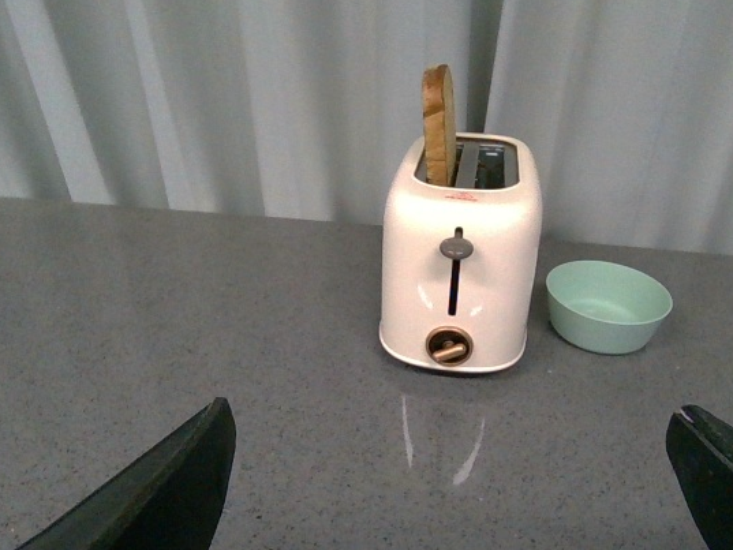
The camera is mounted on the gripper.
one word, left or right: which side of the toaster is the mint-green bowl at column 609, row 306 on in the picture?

right

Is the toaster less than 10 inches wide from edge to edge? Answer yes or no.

yes

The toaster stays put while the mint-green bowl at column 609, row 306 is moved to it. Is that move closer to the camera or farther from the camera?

closer

